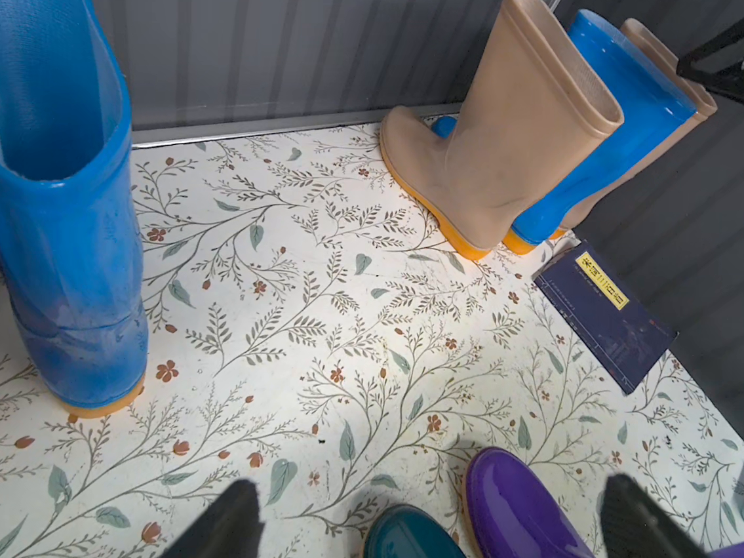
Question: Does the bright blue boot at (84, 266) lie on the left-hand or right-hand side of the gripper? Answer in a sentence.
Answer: Relative to my fingers, the bright blue boot at (84, 266) is on my left.

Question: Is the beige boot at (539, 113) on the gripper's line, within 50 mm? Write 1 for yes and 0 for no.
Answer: 0

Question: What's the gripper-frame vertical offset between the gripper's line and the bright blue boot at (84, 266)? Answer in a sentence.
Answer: In the eye-in-hand camera, the up/down gap between the gripper's aim and the bright blue boot at (84, 266) is 2 mm up.

